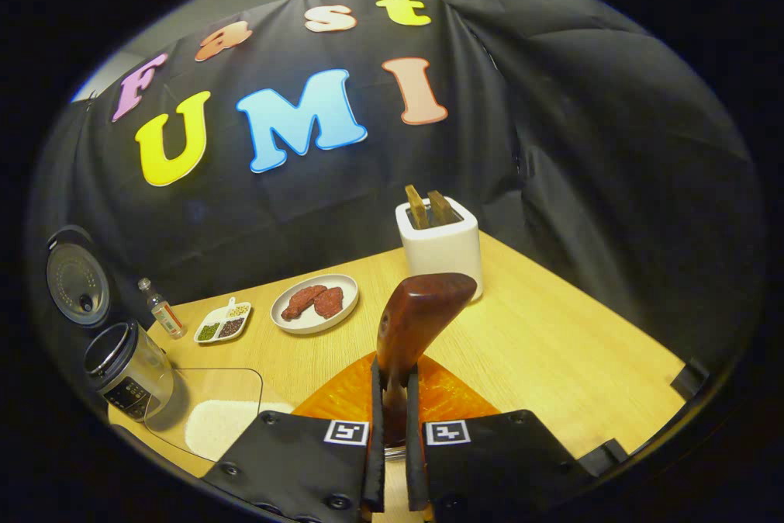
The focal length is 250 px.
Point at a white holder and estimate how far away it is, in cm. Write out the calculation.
Location: (443, 246)
Edge pixels: (406, 255), (478, 246)
Size in the image = √((478 - 406)² + (255 - 246)²) = 73 px
True size ≈ 11.7 cm
Depth = focal length × true size / size in the image = 250 × 11.7 / 73 = 40.1 cm
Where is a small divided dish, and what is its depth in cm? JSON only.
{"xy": [219, 316], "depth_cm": 53.3}
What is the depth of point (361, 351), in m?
0.374
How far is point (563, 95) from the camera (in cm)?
47.4
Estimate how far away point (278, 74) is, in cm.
53.1
